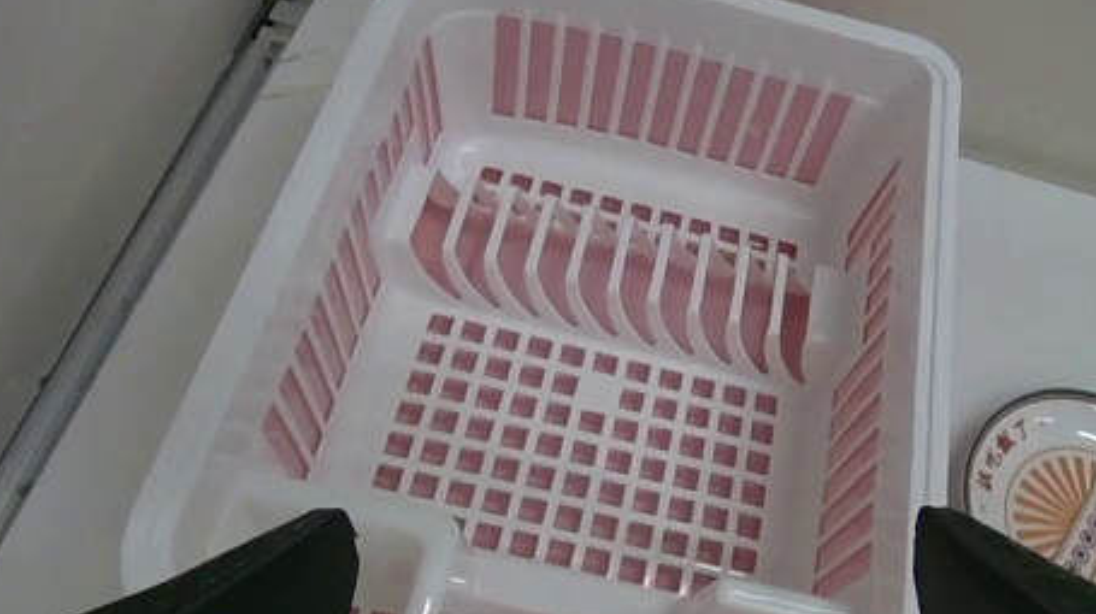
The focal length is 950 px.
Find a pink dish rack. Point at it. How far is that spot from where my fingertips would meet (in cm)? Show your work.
Where the fingertips would meet: pixel (627, 528), depth: about 14.9 cm
Pink dish rack: pixel (591, 309), depth: about 55.8 cm
Ahead = object depth - fingertip depth = 55.8 - 14.9 = 40.9 cm
Right of the fingertips: about -3.8 cm
Down from the fingertips: about -8.5 cm
Straight-line distance = sqrt(ahead^2 + right^2 + down^2) = sqrt(40.9^2 + (-3.8)^2 + (-8.5)^2) = 41.9 cm
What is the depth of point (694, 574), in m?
0.518
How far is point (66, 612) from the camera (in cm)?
46.7
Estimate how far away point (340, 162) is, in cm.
43.4
